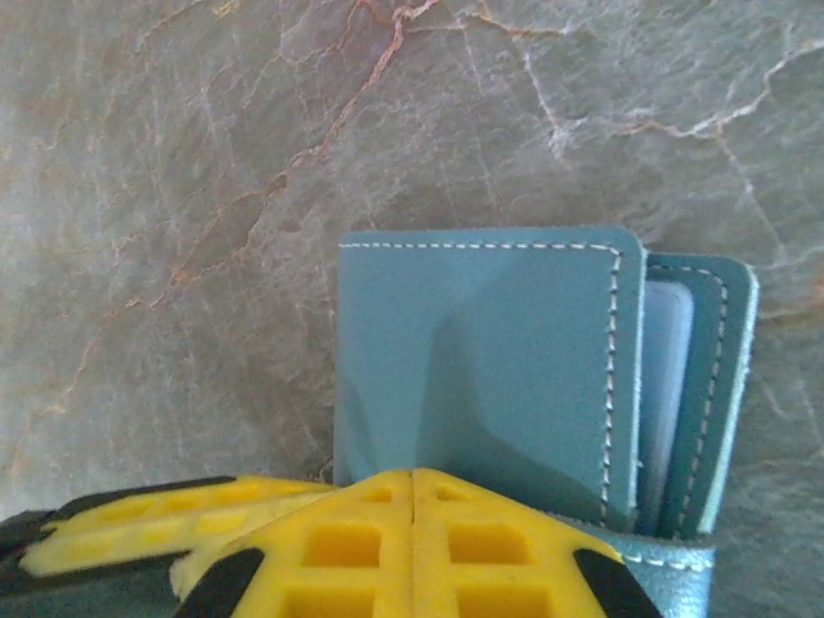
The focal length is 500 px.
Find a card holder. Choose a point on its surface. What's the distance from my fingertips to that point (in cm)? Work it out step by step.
Where the fingertips would meet: at (419, 494), depth ≈ 9.3 cm
Card holder: at (491, 341), depth ≈ 8.6 cm
Forward = object depth - fingertip depth = 8.6 - 9.3 = -0.7 cm
Right of the fingertips ≈ 1.2 cm
Down from the fingertips ≈ -2.9 cm
Distance = sqrt(forward^2 + right^2 + down^2) = sqrt((-0.7)^2 + 1.2^2 + (-2.9)^2) = 3.2 cm
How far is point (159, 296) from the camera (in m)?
0.200
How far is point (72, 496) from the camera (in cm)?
26.6
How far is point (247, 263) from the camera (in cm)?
16.2
